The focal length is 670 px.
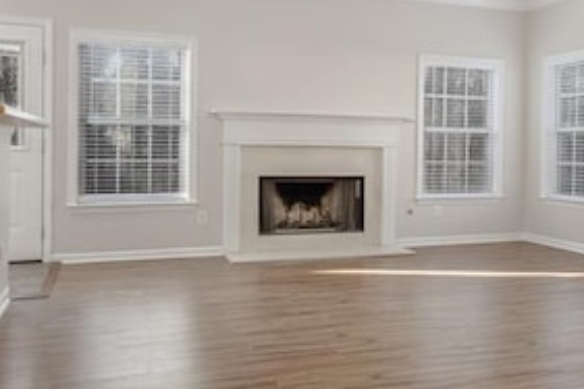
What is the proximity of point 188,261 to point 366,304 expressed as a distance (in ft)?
7.47

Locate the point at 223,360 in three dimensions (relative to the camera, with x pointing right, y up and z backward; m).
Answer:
(-0.31, -0.80, -3.36)

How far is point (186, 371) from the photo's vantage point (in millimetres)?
3220

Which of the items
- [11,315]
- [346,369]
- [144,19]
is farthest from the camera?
[144,19]

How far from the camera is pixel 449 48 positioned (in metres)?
7.00

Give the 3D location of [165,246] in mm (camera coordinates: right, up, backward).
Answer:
(-1128, -461, -6385)

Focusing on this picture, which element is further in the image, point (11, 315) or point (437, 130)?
point (437, 130)

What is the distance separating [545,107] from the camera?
6912mm

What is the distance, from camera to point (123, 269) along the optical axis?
19.3 ft

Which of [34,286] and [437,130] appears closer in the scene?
[34,286]

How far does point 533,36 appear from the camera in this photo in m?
7.08

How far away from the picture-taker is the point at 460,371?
10.1 ft

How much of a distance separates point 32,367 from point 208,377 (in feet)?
2.81

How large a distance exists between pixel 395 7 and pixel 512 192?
2.45 metres

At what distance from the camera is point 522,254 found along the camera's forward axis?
636 centimetres

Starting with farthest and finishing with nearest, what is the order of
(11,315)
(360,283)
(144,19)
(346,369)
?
(144,19), (360,283), (11,315), (346,369)

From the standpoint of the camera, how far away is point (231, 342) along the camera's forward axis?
3.67 meters

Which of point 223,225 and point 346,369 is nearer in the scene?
point 346,369

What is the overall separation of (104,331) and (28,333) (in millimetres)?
397

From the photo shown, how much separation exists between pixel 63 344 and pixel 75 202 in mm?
2641

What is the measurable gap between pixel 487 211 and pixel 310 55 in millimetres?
2609

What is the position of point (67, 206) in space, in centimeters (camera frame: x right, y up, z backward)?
(-191, -9, -614)

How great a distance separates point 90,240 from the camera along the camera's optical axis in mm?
6208
